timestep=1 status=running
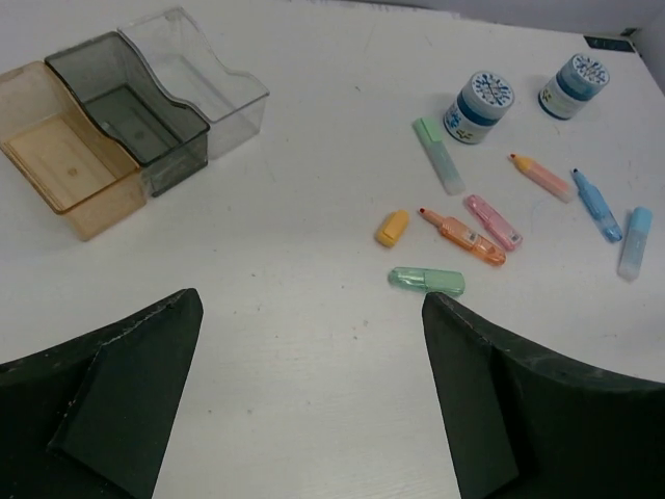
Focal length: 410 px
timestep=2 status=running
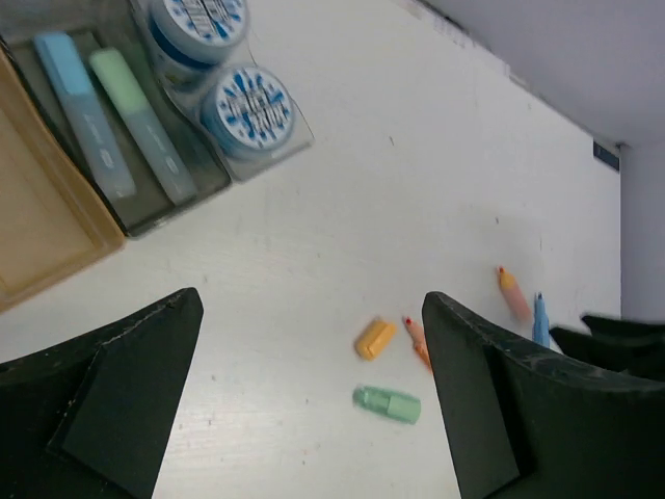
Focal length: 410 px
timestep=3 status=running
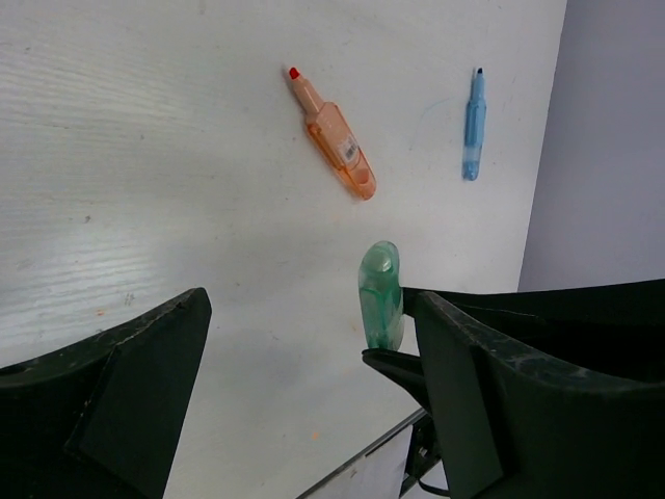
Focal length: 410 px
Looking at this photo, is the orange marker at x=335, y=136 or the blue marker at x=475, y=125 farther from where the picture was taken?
blue marker

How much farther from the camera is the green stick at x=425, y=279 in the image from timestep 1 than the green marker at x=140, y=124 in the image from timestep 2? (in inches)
5.9

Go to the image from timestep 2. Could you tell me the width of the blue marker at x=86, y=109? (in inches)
0.9

